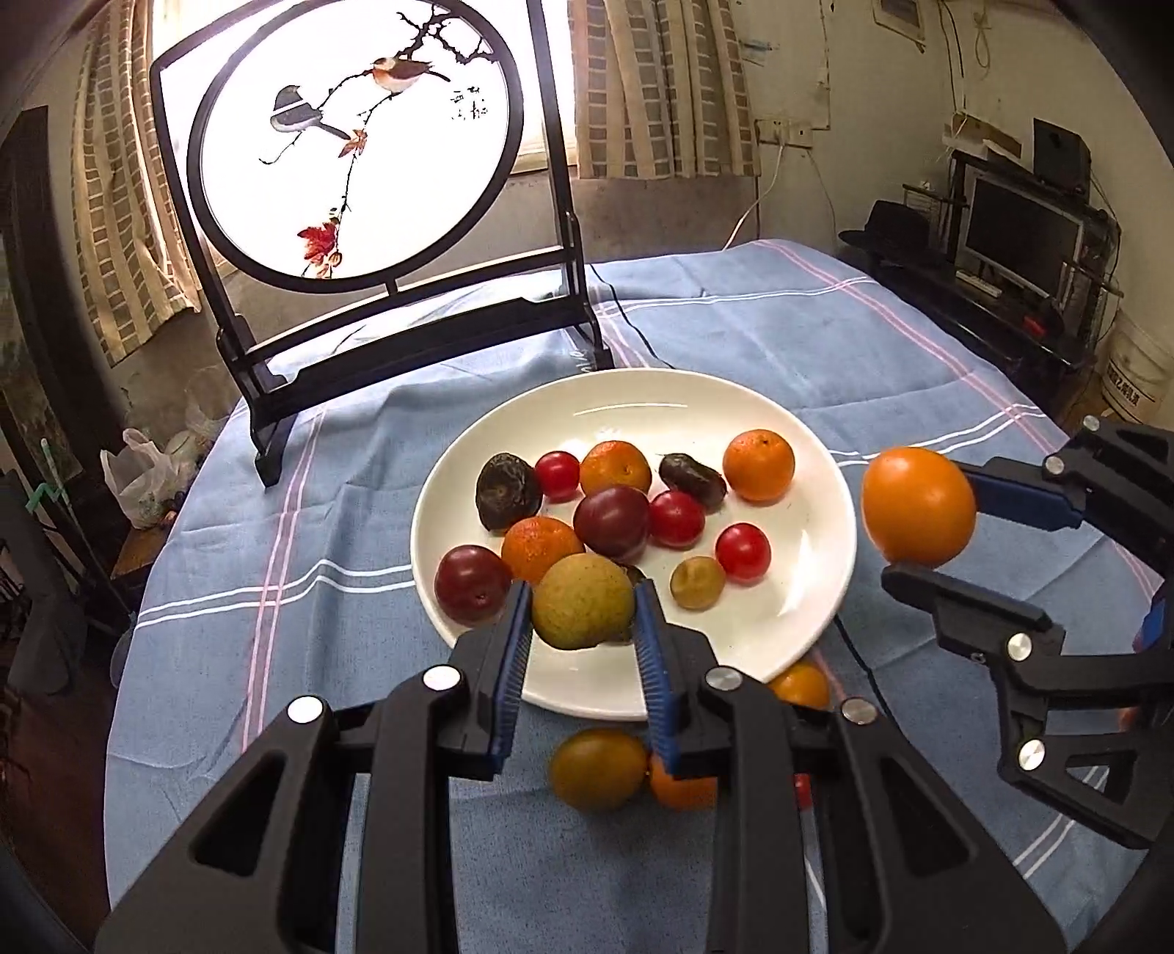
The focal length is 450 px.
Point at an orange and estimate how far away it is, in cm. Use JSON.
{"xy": [919, 505], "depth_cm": 9.6}
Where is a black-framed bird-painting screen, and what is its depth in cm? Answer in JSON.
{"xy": [353, 140], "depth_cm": 25.7}
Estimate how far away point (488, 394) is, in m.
0.409
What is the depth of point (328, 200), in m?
0.282
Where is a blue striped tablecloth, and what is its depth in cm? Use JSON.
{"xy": [844, 331], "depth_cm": 42.5}
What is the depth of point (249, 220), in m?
0.256
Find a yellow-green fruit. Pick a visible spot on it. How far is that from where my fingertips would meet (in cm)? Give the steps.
Where the fingertips would meet: pixel (579, 600), depth ≈ 13.1 cm
Yellow-green fruit: pixel (582, 600), depth ≈ 10.8 cm
Ahead = object depth - fingertip depth = 10.8 - 13.1 = -2.3 cm
Right of the fingertips ≈ 0.1 cm
Down from the fingertips ≈ -0.6 cm
Distance = √(ahead² + right² + down²) = √((-2.3)² + 0.1² + (-0.6)²) = 2.4 cm
